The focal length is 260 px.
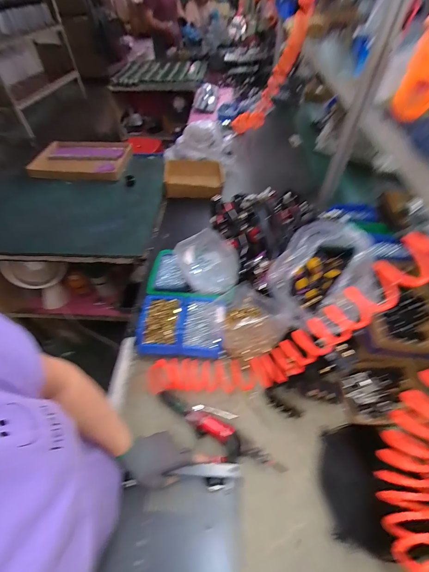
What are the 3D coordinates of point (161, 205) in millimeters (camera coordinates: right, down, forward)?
(-213, -320, 1032)

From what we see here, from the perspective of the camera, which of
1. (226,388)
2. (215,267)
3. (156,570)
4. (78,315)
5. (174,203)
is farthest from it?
(78,315)

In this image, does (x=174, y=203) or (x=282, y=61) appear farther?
(x=282, y=61)

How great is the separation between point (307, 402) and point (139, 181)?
1.281 m

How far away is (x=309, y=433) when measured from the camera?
1.834 feet

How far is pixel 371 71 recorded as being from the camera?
0.705 m

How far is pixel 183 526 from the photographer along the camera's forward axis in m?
0.485

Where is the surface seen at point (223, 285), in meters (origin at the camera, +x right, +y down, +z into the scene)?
(0.027, -0.001, 0.727)

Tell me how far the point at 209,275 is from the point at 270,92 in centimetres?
133.1

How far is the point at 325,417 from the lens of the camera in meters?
0.582

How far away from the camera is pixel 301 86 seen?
1870 millimetres

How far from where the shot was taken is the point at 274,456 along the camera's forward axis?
1.761 feet

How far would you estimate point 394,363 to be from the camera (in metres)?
0.636

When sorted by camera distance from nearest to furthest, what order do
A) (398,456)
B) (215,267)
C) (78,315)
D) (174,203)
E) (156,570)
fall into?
(398,456) < (156,570) < (215,267) < (174,203) < (78,315)

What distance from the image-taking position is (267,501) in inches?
19.73

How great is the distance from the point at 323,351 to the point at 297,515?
0.308 metres

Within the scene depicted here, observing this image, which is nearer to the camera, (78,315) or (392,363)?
(392,363)

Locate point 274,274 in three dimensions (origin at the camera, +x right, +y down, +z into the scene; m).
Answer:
(0.159, -0.030, 0.686)

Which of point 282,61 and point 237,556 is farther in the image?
point 282,61

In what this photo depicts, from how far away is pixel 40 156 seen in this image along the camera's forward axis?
1383 mm

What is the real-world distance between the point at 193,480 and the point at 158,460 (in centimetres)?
11.2

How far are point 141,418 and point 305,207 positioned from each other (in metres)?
0.879

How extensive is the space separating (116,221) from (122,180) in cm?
27.4
